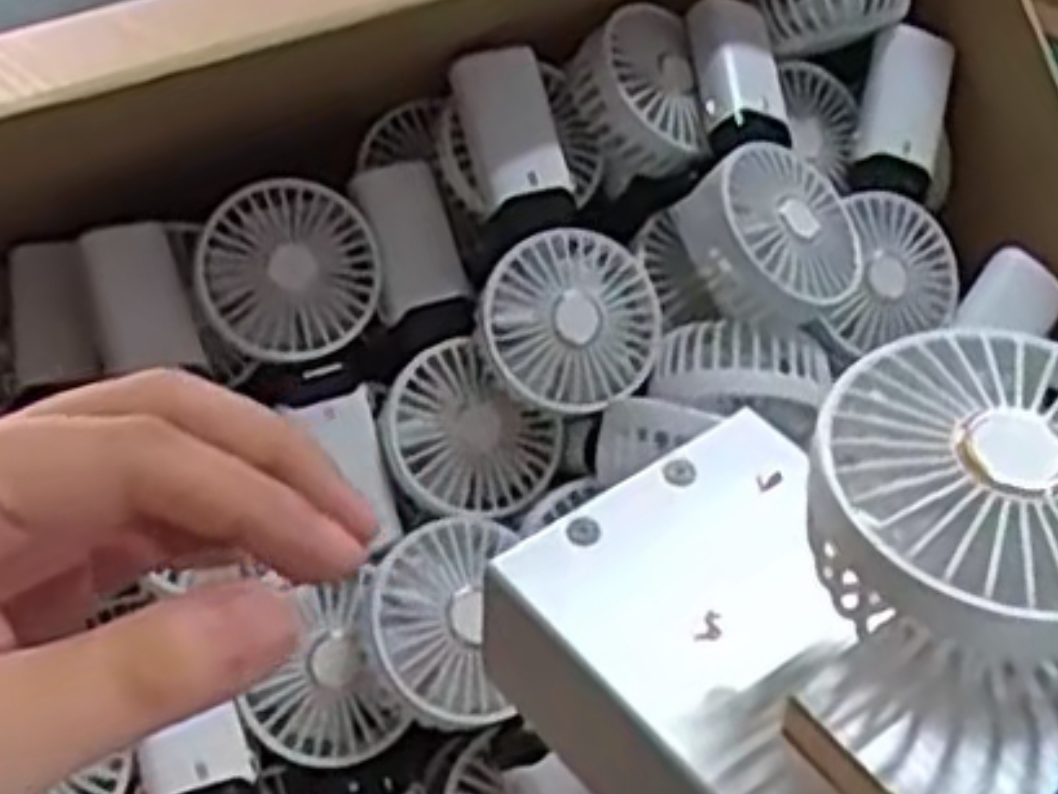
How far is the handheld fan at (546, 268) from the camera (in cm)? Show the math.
Endpoints: (452, 65), (621, 400)
Real span ≈ 18.6 cm
Apparent span = √((621 − 452)² + (400 − 65)²) = 375 px
Focal length ≈ 1500 px
Depth = focal length × real span ÷ apparent span = 1500 × 18.6 ÷ 375 = 74.4 cm
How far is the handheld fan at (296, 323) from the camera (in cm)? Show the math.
Endpoints: (196, 246), (399, 521)
Real span ≈ 16.8 cm
Apparent span = √((399 − 196)² + (521 − 246)²) = 342 px
Depth = focal length × real span ÷ apparent span = 1500 × 16.8 ÷ 342 = 73.7 cm
